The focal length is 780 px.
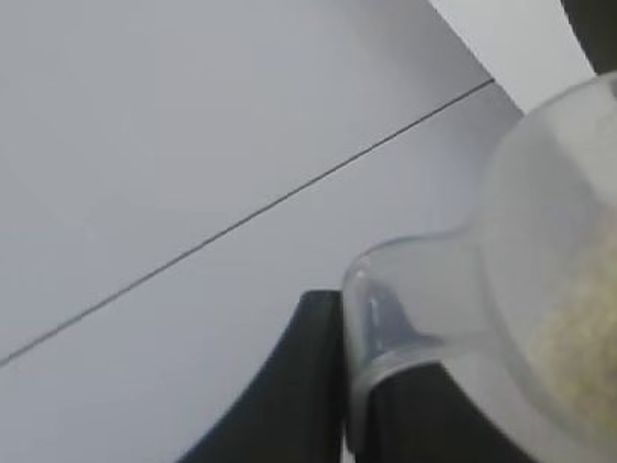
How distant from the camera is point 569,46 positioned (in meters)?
0.38

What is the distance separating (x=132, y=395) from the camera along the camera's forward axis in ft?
1.61

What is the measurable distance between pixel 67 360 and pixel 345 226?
0.622 feet

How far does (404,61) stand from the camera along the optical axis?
1.872ft

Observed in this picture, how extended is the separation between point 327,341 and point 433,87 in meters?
0.49

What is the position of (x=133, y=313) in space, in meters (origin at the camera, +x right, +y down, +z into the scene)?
(-0.109, 0.051, 0.505)

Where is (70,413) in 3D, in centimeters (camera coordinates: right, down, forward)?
(-14.0, 10.7, 48.7)

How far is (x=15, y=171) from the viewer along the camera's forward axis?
52.2 cm

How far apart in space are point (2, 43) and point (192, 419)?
0.28m

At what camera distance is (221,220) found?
52.4 centimetres

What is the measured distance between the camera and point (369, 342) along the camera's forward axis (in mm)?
102

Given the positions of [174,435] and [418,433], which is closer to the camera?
[418,433]

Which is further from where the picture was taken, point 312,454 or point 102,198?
point 102,198

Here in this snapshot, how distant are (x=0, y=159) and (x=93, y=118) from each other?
63 millimetres

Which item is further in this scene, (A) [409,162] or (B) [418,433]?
(A) [409,162]

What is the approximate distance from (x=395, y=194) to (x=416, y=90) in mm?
92

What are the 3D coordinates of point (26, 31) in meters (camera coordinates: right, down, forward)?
(-0.195, -0.139, 0.547)

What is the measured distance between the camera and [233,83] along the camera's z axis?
55.6 cm

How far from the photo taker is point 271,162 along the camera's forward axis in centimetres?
53.8

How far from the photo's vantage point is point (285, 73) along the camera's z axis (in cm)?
56.1
